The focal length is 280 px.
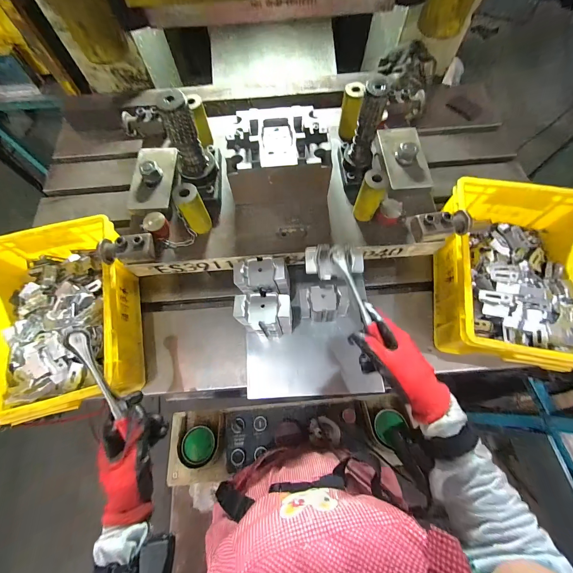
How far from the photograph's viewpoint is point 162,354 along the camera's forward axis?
58.1 cm

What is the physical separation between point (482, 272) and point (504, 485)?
0.359m

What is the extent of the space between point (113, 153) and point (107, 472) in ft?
2.761

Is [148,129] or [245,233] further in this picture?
[148,129]

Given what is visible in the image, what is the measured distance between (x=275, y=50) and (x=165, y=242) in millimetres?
936

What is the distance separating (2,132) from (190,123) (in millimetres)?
1269

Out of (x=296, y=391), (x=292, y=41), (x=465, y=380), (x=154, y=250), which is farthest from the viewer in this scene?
(x=465, y=380)

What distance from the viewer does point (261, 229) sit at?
540 mm

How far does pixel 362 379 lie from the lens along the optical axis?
22.22 inches

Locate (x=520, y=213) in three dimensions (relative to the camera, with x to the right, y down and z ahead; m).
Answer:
(0.519, -0.162, 0.635)

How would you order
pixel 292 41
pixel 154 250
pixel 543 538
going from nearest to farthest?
pixel 543 538, pixel 154 250, pixel 292 41

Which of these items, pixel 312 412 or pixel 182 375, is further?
pixel 312 412

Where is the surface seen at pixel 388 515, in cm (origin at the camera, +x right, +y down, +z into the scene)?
(9.1, 20.4, 26.0)

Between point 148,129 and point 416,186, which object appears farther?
point 148,129

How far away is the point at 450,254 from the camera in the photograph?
595 millimetres

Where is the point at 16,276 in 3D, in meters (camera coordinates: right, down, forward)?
(-0.571, -0.022, 0.594)

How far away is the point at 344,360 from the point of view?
0.577m

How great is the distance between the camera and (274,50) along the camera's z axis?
1.014m

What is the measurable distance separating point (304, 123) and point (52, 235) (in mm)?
539

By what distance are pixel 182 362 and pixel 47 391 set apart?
227 mm

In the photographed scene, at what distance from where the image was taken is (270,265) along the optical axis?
0.502 metres

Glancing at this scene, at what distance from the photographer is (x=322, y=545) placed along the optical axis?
24.1cm

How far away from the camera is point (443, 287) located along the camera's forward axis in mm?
609
